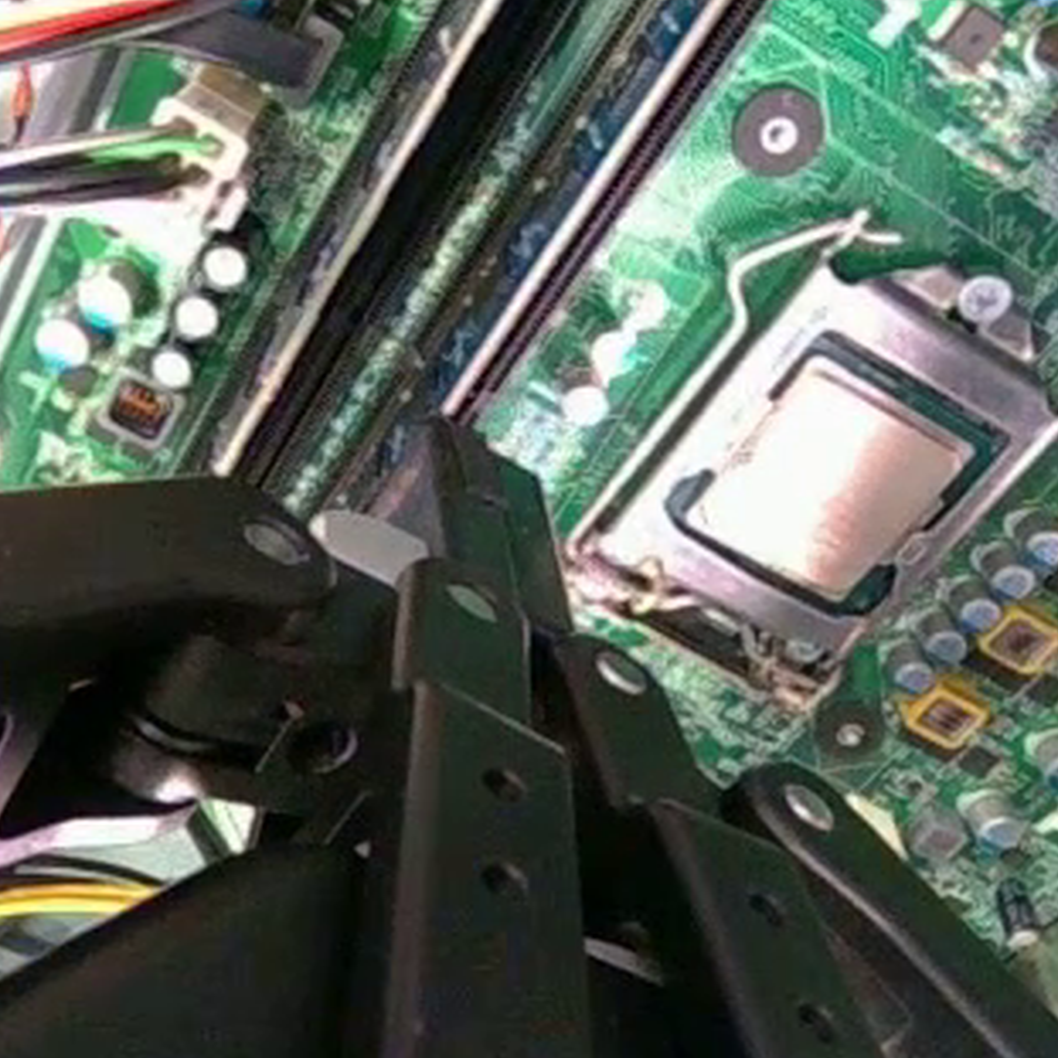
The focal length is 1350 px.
**Question:** Where should a robot be, left or right of the processor socket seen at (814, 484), to push it away from the side edge of the picture it's nearest?
Options: right | left
**Answer:** right

**Question:** Sweeping your eyes across from the left edge, would the motherboard seen at (933, 239) be seen after or before the midpoint?
Options: after | before
**Answer:** after

